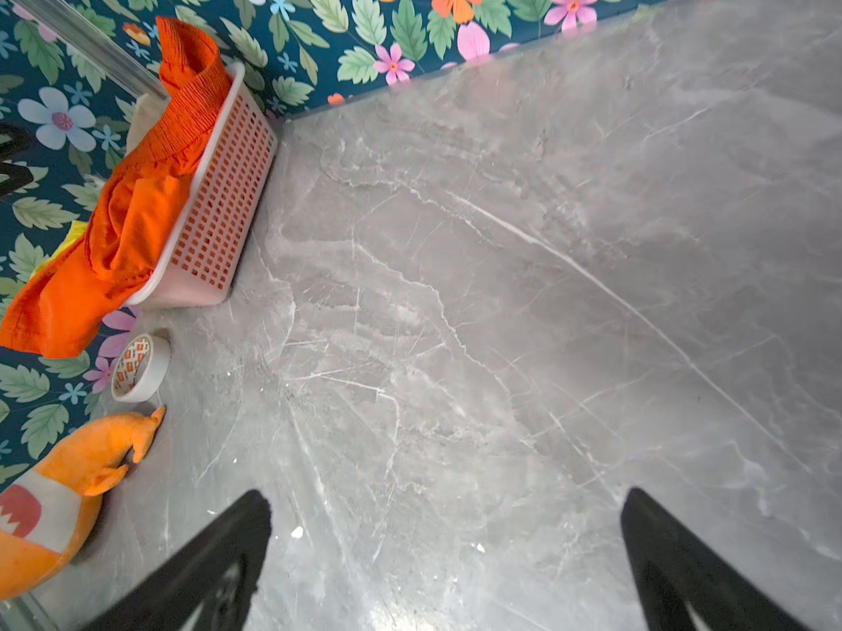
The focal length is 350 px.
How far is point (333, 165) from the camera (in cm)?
49.8
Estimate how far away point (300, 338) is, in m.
0.407
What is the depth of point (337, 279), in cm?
41.5
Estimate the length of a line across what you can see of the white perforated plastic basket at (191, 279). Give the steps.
True size ≈ 29.5 cm
Edge pixels: (173, 306), (259, 109)
Apparent size = sqrt((259 - 173)^2 + (306 - 109)^2) = 215 px
